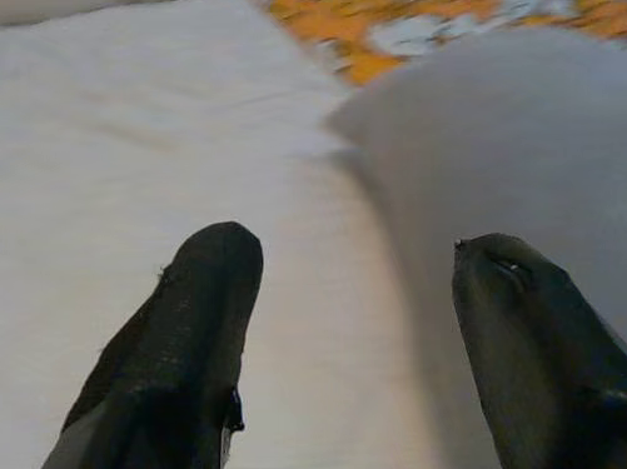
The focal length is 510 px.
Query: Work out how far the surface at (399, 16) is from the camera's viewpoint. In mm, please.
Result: The camera is 820 millimetres from the surface at (399, 16).
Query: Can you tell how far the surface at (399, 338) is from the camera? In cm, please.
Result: 34.1 centimetres or so.
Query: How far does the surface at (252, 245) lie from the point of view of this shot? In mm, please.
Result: Roughly 102 millimetres from the viewpoint.
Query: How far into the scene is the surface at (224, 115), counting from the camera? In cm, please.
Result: 60.0 centimetres.
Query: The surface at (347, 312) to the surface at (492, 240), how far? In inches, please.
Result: They're about 10.6 inches apart.
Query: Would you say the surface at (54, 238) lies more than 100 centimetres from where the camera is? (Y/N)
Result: N.
